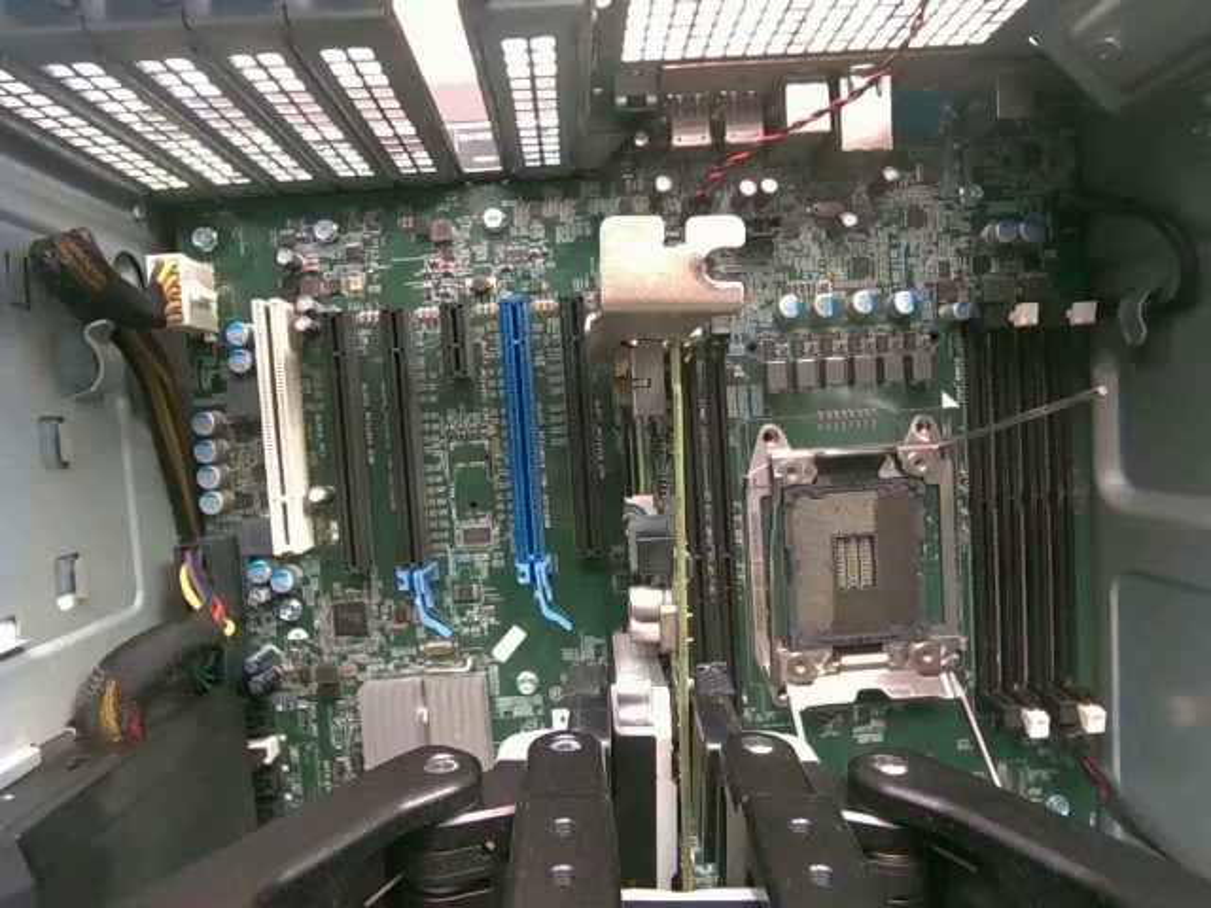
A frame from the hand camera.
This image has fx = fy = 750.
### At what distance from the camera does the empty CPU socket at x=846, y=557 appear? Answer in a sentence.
The range from the camera to the empty CPU socket at x=846, y=557 is 26.8 centimetres.

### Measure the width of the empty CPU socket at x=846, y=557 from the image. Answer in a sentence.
The true width of the empty CPU socket at x=846, y=557 is 7.7 centimetres.

